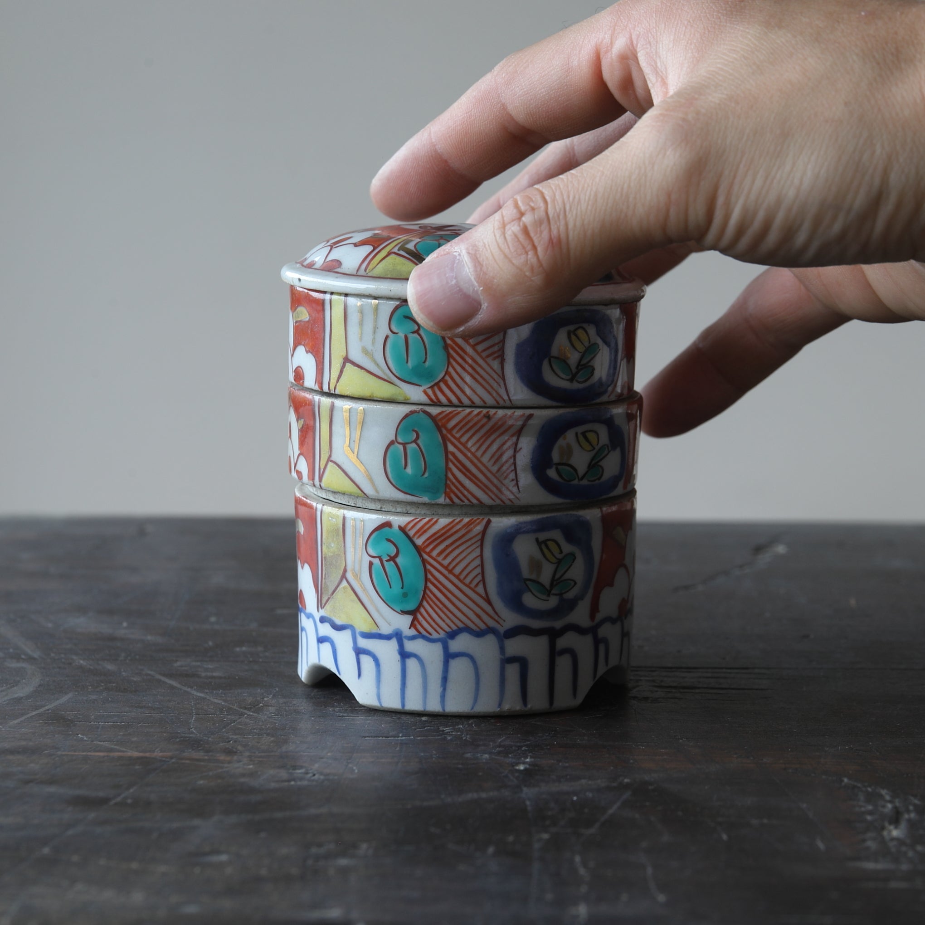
Prompt: Where along the depth axis is the porcelain stacked container @ 460,487, counting from the camera?
Response: 0.38 m.

Prompt: how far away is the ceramic lid from the camera in this shot
Response: 0.38 m.

Prompt: The bottom tier of container @ 464,605 is how far from the camera?
Response: 0.39 m.

Prompt: How far away does the top tier of container @ 432,364 sit from the point where this was shot?
Response: 0.38 m.

Prompt: Tell me the distance from the camera to the surface at 802,163.
Response: 0.35 m.

Prompt: I'd like the distance from the camera to the surface at 781,176.
Response: 0.35 m.

Prompt: Depth reading at the surface at 655,141?
Response: 0.35 m.

